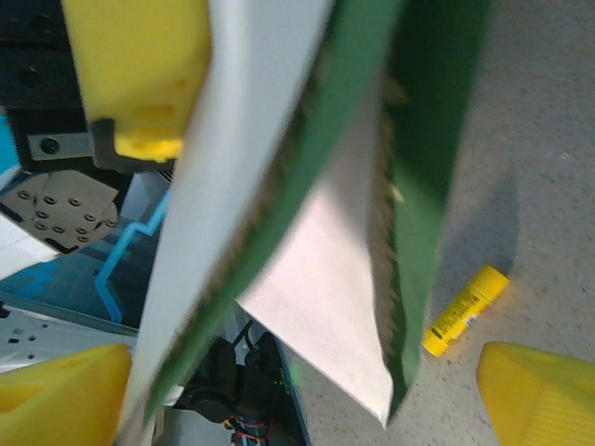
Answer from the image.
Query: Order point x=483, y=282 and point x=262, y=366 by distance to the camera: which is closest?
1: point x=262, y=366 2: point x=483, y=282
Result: 2: point x=483, y=282
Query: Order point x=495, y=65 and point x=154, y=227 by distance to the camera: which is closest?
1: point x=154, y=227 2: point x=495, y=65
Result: 2: point x=495, y=65
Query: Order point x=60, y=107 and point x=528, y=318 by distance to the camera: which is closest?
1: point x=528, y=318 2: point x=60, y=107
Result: 2: point x=60, y=107
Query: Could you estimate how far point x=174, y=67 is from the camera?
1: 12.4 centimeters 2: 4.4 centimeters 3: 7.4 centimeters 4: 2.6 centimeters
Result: 3: 7.4 centimeters
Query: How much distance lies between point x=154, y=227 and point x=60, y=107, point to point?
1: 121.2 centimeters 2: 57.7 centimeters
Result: 2: 57.7 centimeters
